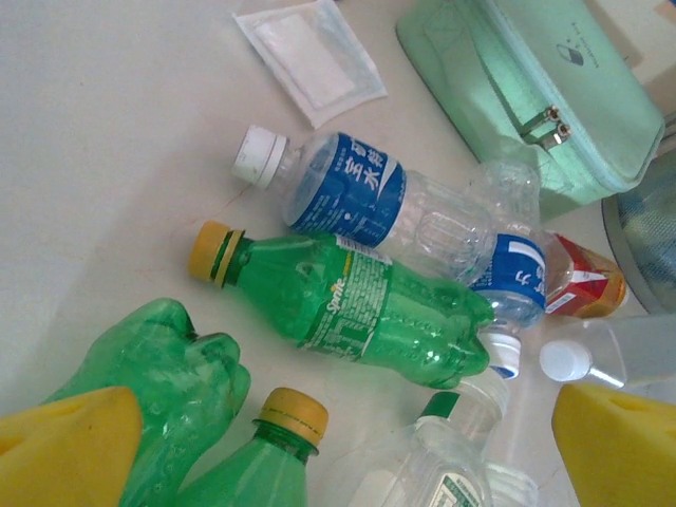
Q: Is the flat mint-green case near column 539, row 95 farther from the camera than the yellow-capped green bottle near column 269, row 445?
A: Yep
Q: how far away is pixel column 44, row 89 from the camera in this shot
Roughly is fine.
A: 0.21 m
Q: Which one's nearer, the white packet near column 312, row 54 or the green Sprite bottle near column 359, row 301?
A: The green Sprite bottle
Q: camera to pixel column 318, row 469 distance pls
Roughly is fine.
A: 0.22 m
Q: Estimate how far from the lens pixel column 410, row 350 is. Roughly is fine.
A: 0.21 m
